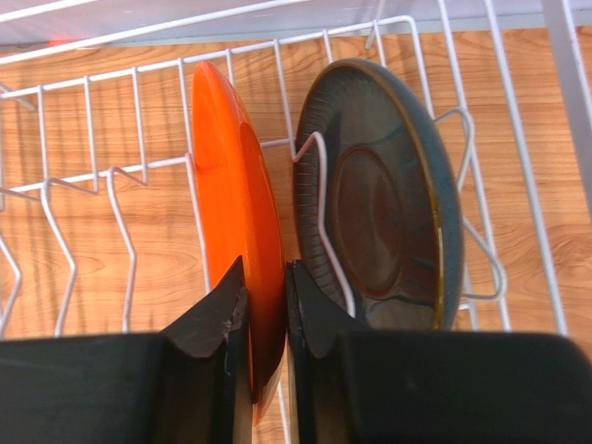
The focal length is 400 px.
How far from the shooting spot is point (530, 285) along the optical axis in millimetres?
246

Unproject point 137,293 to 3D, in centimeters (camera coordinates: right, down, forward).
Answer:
(-10.3, 4.6, 25.0)

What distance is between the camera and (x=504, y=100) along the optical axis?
25.4cm

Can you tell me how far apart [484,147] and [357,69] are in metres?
0.139

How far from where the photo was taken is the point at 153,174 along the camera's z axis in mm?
255

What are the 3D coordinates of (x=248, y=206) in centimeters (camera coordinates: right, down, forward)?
(-1.3, -0.4, 11.0)

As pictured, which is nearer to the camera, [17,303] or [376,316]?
[376,316]

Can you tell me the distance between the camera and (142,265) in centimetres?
25.1

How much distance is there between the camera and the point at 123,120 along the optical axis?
0.257 meters

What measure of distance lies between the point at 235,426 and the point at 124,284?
20.1 centimetres

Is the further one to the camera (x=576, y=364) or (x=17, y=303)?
(x=17, y=303)

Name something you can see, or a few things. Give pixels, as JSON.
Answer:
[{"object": "dark teal-grey plate", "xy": [382, 194]}, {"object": "orange plate", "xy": [229, 176]}]

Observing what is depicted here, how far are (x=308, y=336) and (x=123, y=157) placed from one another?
222 millimetres

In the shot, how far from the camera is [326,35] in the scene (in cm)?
25.4

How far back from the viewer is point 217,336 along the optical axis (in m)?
0.078

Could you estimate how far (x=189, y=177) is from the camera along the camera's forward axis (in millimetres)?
246

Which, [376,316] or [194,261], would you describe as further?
[194,261]

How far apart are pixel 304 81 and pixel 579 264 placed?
0.201 m
